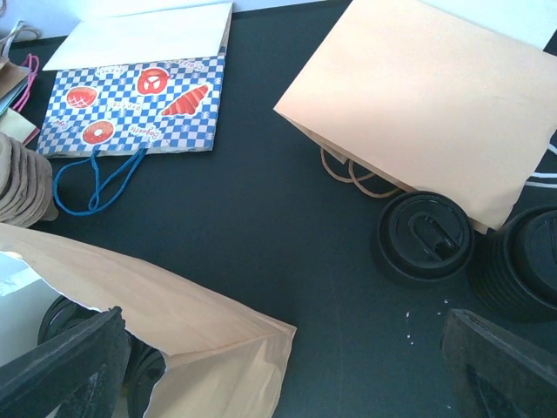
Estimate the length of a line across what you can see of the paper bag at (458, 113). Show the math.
Actual size ≈ 26.4 cm
Edge pixels: (318, 50), (544, 152)
Apparent size = √((544 - 318)² + (152 - 50)²) = 248 px
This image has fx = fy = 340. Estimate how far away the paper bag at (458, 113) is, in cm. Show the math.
Distance = focal length × actual size / apparent size = 340 × 26.4 / 248 = 36.2 cm
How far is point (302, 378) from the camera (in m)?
0.338
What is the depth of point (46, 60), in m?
0.592
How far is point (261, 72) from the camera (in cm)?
49.2
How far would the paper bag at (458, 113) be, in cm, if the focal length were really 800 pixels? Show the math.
Distance = focal length × actual size / apparent size = 800 × 26.4 / 248 = 85.2 cm
